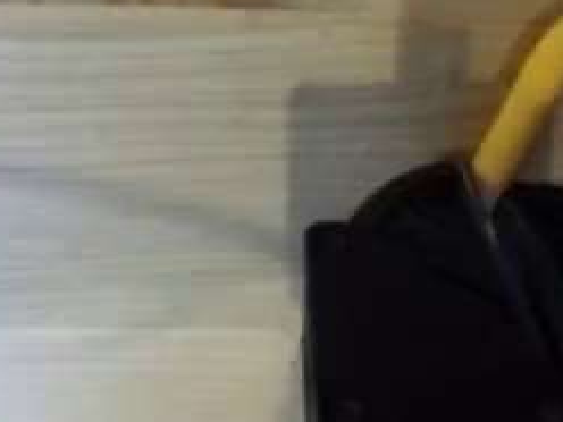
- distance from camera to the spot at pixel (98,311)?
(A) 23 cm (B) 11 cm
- (A) 23 cm
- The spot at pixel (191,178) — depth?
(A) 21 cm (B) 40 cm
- (A) 21 cm
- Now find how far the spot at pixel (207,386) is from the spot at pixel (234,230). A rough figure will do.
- 5 cm.
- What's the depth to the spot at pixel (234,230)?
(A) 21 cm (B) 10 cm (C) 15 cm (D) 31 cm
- (A) 21 cm
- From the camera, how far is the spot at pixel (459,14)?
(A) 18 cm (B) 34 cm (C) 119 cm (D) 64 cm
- (A) 18 cm
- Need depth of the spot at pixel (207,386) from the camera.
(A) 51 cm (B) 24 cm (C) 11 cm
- (B) 24 cm
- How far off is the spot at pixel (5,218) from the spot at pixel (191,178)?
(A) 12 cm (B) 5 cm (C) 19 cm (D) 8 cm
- (B) 5 cm
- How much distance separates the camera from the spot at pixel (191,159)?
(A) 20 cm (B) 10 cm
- (A) 20 cm
